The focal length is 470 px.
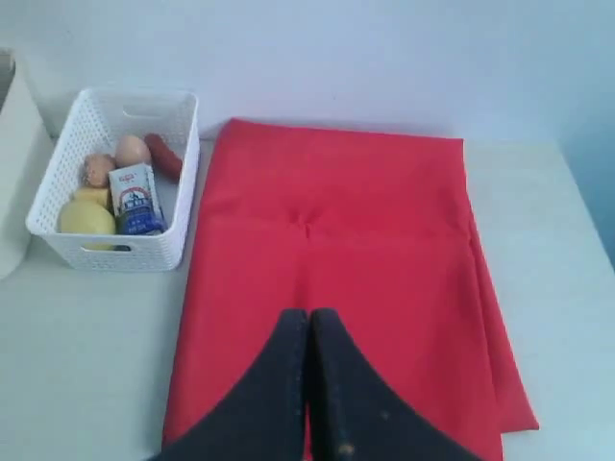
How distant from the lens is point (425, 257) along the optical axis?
561mm

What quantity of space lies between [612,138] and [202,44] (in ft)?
1.877

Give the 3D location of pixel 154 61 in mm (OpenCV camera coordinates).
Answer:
(-178, -177, 561)

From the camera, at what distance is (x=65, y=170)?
0.546 meters

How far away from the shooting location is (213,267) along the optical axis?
53.5 centimetres

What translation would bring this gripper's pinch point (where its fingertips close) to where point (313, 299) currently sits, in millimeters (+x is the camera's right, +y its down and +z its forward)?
(7, 63, 405)

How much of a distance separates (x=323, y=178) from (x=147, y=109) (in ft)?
0.794

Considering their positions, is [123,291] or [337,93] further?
[337,93]

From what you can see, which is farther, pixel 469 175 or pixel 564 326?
pixel 469 175

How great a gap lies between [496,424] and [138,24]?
548 millimetres

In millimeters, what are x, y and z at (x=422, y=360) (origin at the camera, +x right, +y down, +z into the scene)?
(121, 154, 494)

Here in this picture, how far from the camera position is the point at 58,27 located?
1.716 ft

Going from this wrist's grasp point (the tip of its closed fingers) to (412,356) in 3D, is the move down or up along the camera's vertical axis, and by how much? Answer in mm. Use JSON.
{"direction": "down", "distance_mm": 117}

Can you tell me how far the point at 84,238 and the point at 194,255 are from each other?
119mm

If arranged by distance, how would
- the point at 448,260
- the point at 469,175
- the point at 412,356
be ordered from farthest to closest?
the point at 469,175, the point at 448,260, the point at 412,356

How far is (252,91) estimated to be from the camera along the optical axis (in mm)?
598

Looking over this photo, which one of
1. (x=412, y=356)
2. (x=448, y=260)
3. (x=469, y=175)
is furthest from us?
(x=469, y=175)

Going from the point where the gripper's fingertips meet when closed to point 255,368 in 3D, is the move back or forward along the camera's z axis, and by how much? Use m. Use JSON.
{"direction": "back", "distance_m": 0.033}

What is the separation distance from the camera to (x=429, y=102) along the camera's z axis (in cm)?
61.4

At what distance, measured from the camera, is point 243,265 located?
542 mm

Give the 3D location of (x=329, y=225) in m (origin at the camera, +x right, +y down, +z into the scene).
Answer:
(0.029, 0.016, 0.580)

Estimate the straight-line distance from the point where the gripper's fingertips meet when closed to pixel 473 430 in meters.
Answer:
0.406

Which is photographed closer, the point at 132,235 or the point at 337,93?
the point at 132,235

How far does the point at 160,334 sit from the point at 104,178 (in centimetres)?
20.2

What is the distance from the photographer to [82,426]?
453 millimetres

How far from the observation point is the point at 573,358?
0.508 metres

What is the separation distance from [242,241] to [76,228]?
0.588 feet
